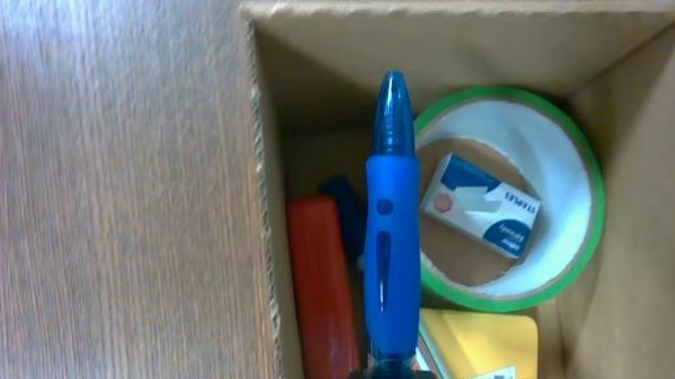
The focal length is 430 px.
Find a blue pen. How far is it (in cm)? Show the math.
Location: (391, 251)
Opposite edges: (365, 270), (420, 270)
Size in the image = 420 − 365 = 55 px
Real size ≈ 1.1 cm
Distance from the camera = focal length × real size ÷ size in the image = 430 × 1.1 ÷ 55 = 8.6 cm
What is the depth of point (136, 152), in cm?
19.3
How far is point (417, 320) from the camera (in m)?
0.09
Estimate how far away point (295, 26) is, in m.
0.11
